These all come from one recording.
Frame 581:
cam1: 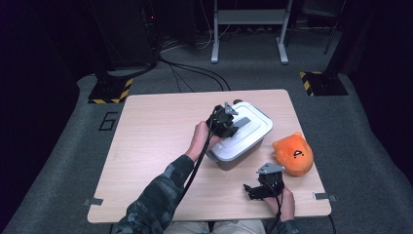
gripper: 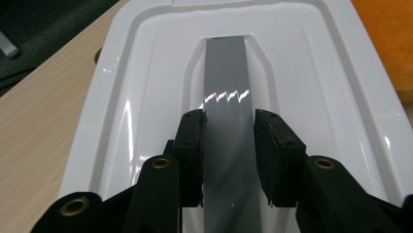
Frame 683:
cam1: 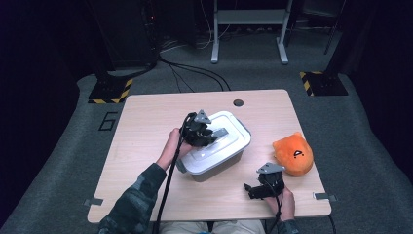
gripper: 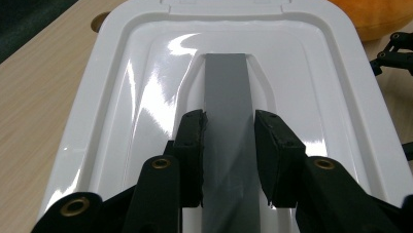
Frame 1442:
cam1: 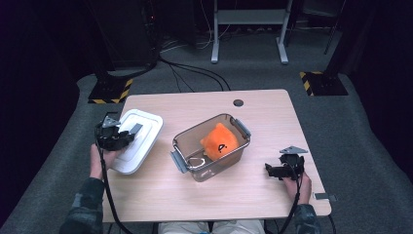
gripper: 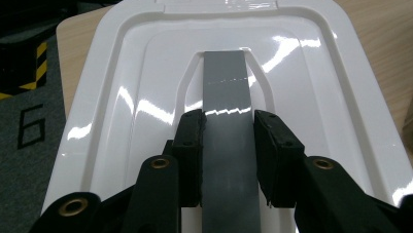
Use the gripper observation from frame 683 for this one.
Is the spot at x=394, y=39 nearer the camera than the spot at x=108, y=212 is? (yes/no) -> No
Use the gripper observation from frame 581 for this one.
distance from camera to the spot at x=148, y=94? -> About 6.9 in
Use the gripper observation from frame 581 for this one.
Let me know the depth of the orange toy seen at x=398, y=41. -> About 7.5 in
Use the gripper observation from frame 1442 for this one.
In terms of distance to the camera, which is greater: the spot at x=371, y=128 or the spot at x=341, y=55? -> The spot at x=341, y=55
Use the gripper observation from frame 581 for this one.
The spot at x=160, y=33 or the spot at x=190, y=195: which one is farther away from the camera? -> The spot at x=160, y=33
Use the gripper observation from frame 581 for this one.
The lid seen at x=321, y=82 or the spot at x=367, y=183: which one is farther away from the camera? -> The lid seen at x=321, y=82
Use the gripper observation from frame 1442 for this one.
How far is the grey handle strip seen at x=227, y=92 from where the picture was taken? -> About 4.2 in
